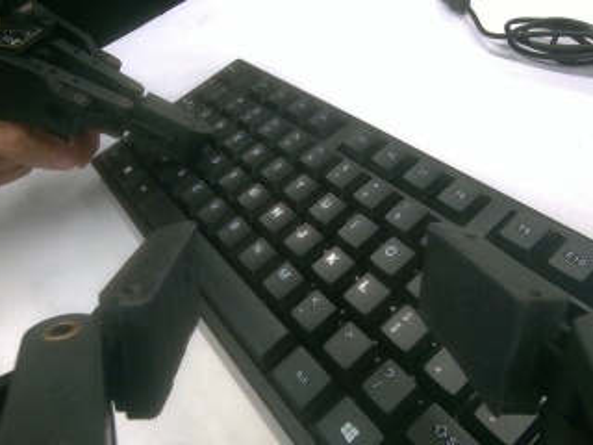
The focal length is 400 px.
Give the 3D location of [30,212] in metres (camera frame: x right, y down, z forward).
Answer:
(-0.179, -0.007, 0.260)

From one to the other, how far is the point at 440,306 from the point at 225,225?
12.4 cm

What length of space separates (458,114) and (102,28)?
1.318 feet

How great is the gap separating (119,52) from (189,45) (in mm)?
78

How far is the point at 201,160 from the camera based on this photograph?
0.225 m

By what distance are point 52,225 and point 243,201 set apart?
138mm

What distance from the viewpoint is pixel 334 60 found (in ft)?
0.977

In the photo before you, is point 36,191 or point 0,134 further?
point 36,191

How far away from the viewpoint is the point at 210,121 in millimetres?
248

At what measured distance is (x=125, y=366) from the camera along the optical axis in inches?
2.60

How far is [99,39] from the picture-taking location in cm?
43.9

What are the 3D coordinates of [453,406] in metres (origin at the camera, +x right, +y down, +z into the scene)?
(0.049, 0.058, 0.129)

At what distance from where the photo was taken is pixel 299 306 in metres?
0.158

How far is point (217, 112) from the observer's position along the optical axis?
0.257 metres

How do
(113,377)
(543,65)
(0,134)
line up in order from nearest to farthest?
(113,377) → (0,134) → (543,65)

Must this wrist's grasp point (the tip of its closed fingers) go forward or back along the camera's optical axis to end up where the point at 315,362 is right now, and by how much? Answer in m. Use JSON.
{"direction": "forward", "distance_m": 0.032}

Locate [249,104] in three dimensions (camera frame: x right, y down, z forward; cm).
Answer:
(-2.9, -7.3, 24.7)

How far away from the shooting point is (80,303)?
20.6cm

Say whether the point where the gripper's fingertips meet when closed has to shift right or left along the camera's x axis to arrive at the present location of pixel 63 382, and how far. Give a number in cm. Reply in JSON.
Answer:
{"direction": "left", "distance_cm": 3.3}

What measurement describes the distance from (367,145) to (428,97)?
0.078 metres

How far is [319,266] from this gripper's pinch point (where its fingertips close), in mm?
56

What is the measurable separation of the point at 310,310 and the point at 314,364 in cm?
2.0

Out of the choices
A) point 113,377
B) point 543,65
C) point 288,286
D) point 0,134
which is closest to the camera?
point 113,377

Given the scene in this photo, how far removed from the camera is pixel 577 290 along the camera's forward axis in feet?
0.468

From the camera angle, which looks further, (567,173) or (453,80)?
(453,80)

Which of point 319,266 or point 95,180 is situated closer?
point 319,266

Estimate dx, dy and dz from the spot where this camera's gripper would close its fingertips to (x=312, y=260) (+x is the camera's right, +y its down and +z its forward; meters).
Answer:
(0.004, 0.010, 0.060)
